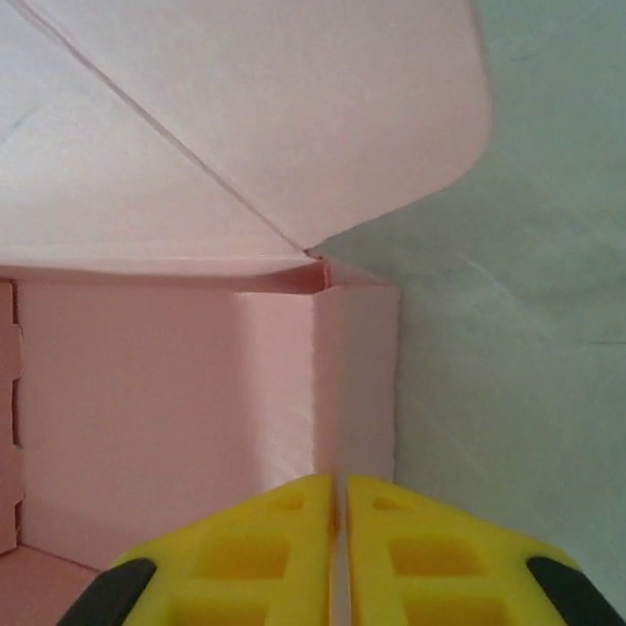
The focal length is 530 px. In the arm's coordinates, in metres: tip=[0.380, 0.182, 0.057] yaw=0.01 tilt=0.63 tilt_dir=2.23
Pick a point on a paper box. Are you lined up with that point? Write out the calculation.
Paper box: pixel (134, 348)
Going straight down, the gripper lands at: (406, 451)
Gap right in the image ≈ -0.089 m
Gap up in the image ≈ 0.024 m
Image right, in the arm's axes = (cos(yaw), sin(yaw)) = (cos(0.01), sin(0.01)) = (1.000, 0.010)
Image up, in the arm's axes = (-sin(yaw), cos(yaw)) = (-0.010, 1.000)
Move = gap right × image right + gap up × image up = -0.089 × (1.000, 0.010) + 0.024 × (-0.010, 1.000) = (-0.089, 0.023) m
Goal = tip + move = (0.380, 0.182) + (-0.089, 0.023) = (0.291, 0.205) m
Distance to move = √((-0.089)² + 0.023²) = 0.092 m
Lined up (within 0.02 m)? 0.092 ≥ 0.02, so no
